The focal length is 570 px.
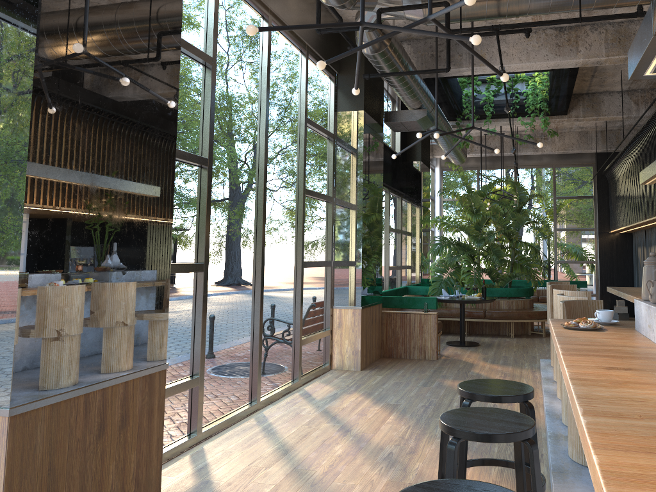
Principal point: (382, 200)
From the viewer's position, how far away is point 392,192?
10411mm

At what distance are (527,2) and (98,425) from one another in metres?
4.35

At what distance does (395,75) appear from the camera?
19.5 feet

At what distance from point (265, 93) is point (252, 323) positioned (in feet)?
7.14

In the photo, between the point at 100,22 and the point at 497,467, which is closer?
the point at 100,22

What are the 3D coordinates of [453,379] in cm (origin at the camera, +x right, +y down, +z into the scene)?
(83, 206, 655)

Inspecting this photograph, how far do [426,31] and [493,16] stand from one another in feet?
6.29

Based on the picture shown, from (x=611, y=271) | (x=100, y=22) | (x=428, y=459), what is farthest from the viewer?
(x=611, y=271)

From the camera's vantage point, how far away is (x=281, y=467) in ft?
12.4

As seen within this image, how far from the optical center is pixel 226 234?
4807 millimetres

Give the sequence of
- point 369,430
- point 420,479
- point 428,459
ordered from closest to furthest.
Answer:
point 420,479, point 428,459, point 369,430

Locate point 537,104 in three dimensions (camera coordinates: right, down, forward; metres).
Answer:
(2.67, -1.65, 9.83)

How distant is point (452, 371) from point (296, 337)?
2096mm

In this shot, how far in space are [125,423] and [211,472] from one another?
0.99 m

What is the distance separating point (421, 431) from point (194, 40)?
141 inches

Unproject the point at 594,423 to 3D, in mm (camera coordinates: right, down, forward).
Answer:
(453, 476, 1213)

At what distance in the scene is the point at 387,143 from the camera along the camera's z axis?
33.0 ft

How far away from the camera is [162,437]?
127 inches

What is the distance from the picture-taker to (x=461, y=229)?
11190mm

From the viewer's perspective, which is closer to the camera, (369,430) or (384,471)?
(384,471)

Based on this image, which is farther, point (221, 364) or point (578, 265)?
point (578, 265)

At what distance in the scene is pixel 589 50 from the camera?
7393 mm

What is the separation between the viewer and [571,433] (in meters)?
3.56
